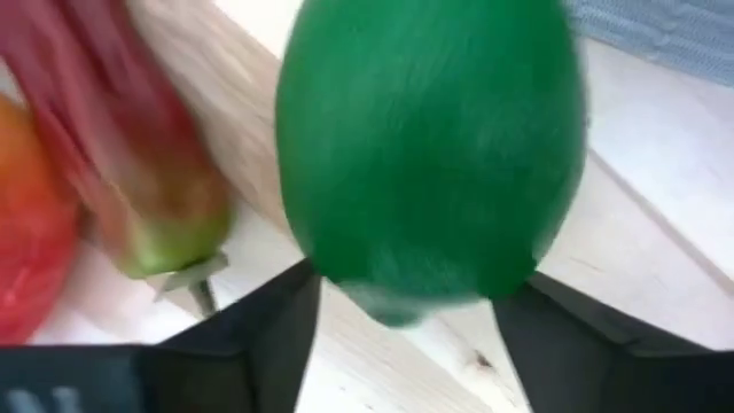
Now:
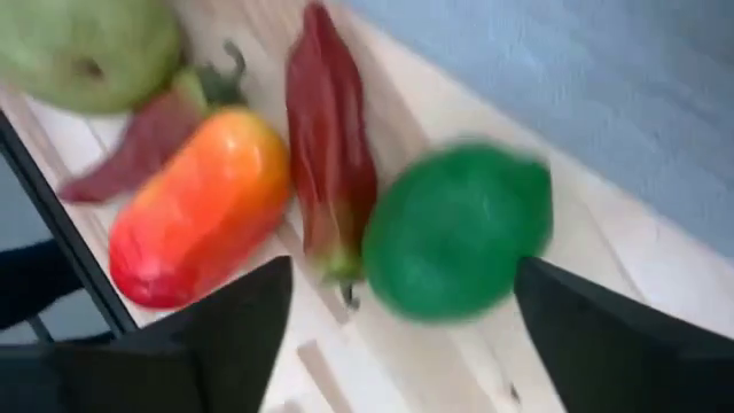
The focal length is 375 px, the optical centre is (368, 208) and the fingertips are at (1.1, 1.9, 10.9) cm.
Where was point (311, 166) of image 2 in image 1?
[58, 118]
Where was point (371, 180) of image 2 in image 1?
[179, 118]
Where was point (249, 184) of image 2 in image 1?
out of view
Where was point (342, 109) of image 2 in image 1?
[75, 16]
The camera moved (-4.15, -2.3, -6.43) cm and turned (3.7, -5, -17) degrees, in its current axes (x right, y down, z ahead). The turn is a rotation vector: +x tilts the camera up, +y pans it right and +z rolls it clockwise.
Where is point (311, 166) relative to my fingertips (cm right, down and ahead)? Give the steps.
Same point in image 1: (58, 118)
Lens distortion: small
Corrected for the turn = (58, 118) rotated by (-3.7, 5, 17) degrees = (147, 73)
Disparity in x = 147 - 311 = -164 px
Pixels from centre = 147 - 368 = -221 px
Depth = (focal length * move right - pixels from centre * move ahead) / disparity = (375 * (-4.15) - (-221) * (-6.43)) / (-164) = (-1556.25 - 1421.03) / (-164) = -2977.28 / (-164) = 18.2 cm
Right of the camera = (x - centre x) * depth / focal length = (311 - 368) * 18.2 / 375 = -2.8 cm
Down from the camera = (y - centre y) * depth / focal length = (166 - 208) * 18.2 / 375 = -2.0 cm
Offset = (right, down, depth) - fingertips = (-2.8, -2.0, 18.2) - (1.1, 1.9, 10.9) = (-3.9, -3.9, 7.3) cm
Between the fingers? no
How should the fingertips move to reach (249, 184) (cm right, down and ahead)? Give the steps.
Same point in image 1: out of view, so can't triangulate
Estimated depth: about 17.2 cm
Right of the camera = (x - centre x) * depth / focal length = (249 - 368) * 17.2 / 375 = -5.5 cm
Down from the camera = (y - centre y) * depth / focal length = (184 - 208) * 17.2 / 375 = -1.1 cm
Offset = (right, down, depth) - fingertips = (-5.5, -1.1, 17.2) - (1.1, 1.9, 10.9) = (-6.6, -3.0, 6.3) cm
Between the fingers? no
